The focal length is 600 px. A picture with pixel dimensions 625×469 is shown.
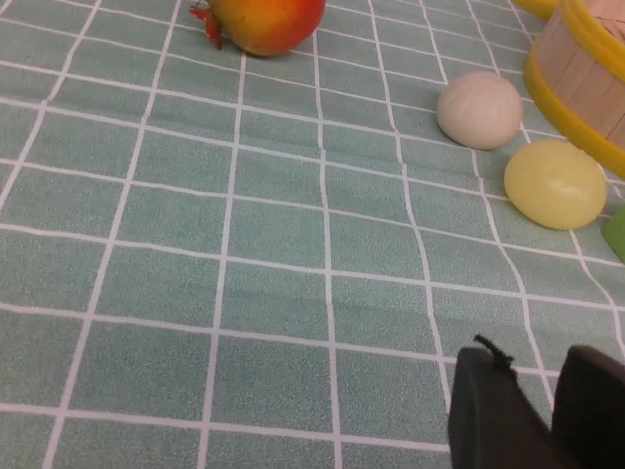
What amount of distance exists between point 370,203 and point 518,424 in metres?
0.22

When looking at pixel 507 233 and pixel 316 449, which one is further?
pixel 507 233

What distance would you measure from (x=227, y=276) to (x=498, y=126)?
20.4cm

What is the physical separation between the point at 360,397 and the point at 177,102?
0.19 metres

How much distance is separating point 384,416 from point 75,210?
14.8 centimetres

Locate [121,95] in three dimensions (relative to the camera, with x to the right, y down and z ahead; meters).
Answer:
(-0.099, -0.072, 0.309)

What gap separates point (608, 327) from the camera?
28.9 centimetres

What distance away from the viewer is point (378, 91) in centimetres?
38.9

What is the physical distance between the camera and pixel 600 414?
0.321ft

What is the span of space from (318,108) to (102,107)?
123 millimetres

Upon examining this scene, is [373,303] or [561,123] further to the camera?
[561,123]

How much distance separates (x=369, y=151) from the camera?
338 mm

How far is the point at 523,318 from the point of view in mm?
276

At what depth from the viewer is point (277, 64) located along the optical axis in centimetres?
37.6

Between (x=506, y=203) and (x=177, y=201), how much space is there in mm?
183

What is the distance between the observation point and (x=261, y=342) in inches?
8.87

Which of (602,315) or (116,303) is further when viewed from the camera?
(602,315)

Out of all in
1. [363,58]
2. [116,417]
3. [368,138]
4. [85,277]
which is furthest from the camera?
[363,58]

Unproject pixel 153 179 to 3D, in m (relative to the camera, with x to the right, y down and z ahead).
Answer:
(-0.072, -0.025, 0.271)

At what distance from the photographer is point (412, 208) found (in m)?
0.31

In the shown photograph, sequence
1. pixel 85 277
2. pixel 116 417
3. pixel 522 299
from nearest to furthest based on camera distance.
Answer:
pixel 116 417 < pixel 85 277 < pixel 522 299

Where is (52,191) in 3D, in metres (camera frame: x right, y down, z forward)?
(-0.109, -0.018, 0.249)

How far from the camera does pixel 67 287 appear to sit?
0.716 feet
